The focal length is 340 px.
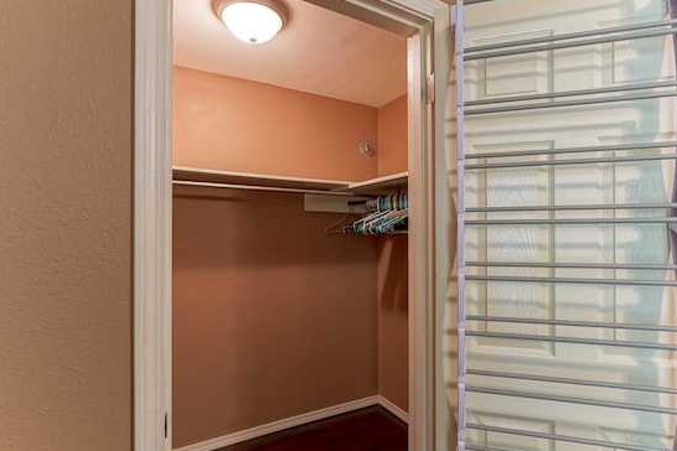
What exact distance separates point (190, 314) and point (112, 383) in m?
1.65

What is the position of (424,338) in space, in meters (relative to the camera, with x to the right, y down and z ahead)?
(0.31, 0.41, 1.19)

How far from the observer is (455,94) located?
44.1 inches

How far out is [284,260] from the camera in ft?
8.50

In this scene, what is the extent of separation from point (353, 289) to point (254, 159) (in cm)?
132

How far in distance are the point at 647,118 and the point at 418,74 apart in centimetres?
70

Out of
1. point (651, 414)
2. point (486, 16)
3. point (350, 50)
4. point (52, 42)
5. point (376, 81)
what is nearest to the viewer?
point (52, 42)

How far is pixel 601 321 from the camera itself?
37.7 inches

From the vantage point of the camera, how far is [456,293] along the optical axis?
3.66 feet

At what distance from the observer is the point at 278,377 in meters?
2.54

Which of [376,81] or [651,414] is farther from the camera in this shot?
[376,81]

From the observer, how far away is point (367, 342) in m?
2.90

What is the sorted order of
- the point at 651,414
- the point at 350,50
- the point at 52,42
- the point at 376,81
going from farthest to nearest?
the point at 376,81 → the point at 350,50 → the point at 651,414 → the point at 52,42

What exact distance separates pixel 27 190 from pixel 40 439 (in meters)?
0.49

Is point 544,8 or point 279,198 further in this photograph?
point 279,198

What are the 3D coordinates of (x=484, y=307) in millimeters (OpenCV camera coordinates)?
(480, 272, 1086)

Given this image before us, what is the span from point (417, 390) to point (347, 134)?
7.34ft

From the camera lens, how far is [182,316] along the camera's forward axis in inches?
88.8

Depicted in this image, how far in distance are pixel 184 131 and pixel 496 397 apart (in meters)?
2.35

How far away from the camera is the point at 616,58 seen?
98 cm

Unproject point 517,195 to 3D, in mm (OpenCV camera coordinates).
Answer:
(570, -95, 1057)

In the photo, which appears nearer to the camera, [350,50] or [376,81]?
[350,50]

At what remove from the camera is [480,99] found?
111 cm
